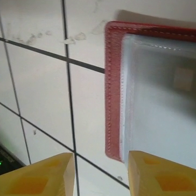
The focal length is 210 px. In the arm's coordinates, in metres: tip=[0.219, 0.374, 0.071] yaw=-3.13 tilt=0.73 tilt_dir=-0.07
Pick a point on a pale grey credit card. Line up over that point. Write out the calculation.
Pale grey credit card: pixel (182, 115)
Where the gripper would land: (151, 120)
Offset right in the image ≈ 0.016 m
Offset up in the image ≈ 0.009 m
Image right, in the arm's axes = (cos(yaw), sin(yaw)) = (cos(-3.13), sin(-3.13)) = (-1.000, -0.012)
Image up, in the arm's axes = (-sin(yaw), cos(yaw)) = (0.012, -1.000)
Move = offset right × image right + offset up × image up = 0.016 × (-1.000, -0.012) + 0.009 × (0.012, -1.000) = (-0.016, -0.009) m
Goal = tip + move = (0.219, 0.374) + (-0.016, -0.009) = (0.203, 0.365) m
Distance to move = √((-0.016)² + (-0.009)²) = 0.018 m
Lined up before the move (within 0.02 m)? 0.018 < 0.02, so yes
